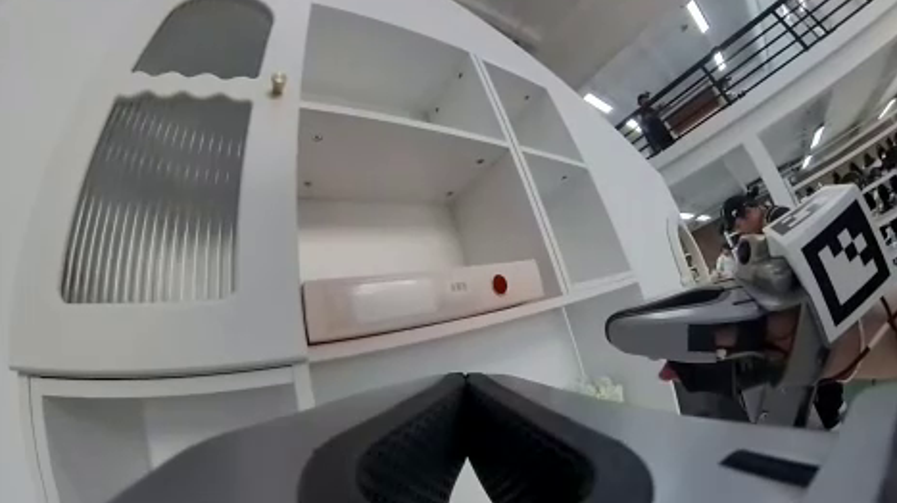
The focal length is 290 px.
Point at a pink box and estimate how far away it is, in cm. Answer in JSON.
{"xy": [415, 304], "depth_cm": 29.5}
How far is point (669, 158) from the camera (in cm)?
350.1
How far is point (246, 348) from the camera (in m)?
0.196
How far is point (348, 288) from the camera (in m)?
0.262
